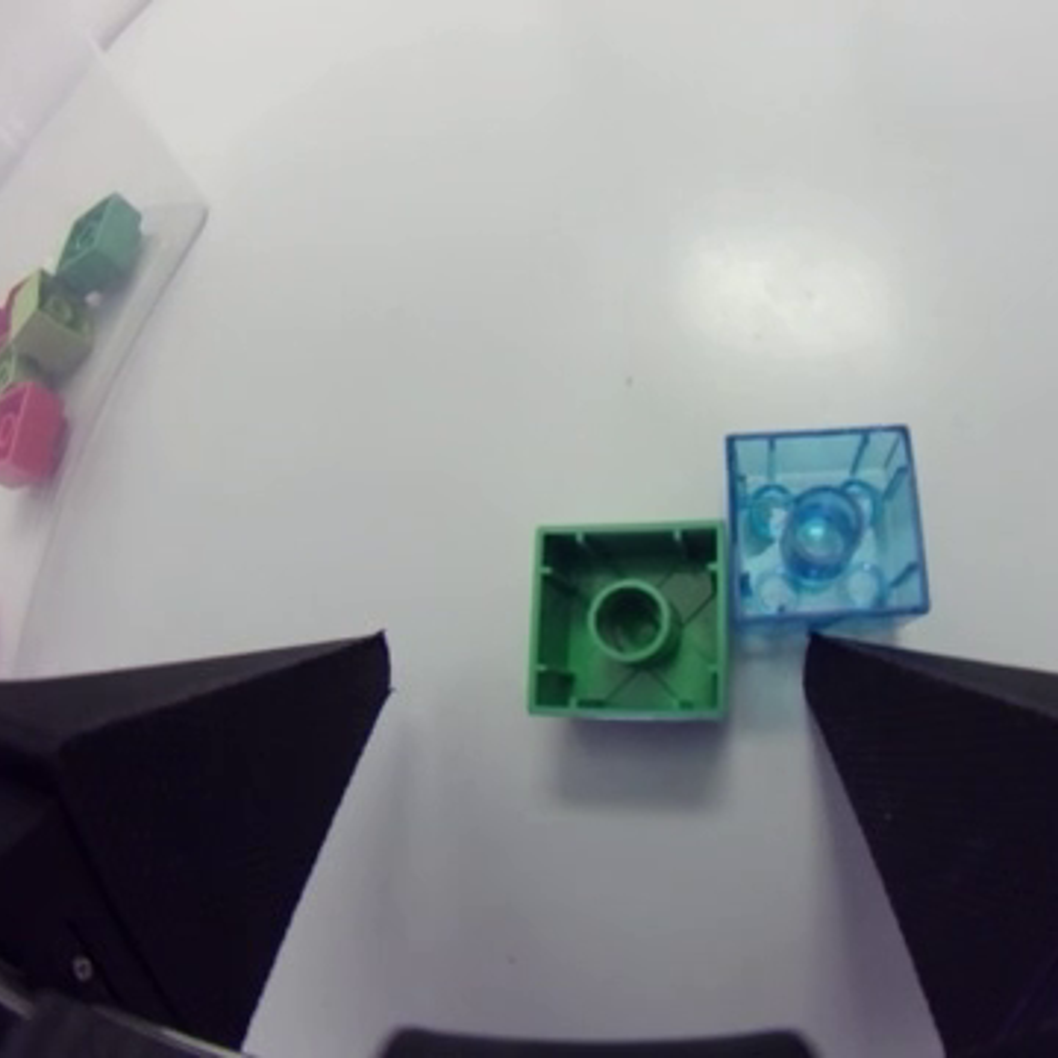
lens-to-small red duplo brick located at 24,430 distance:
6.3 inches
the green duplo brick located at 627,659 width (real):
1.3 inches
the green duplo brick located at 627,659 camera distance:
4.0 inches
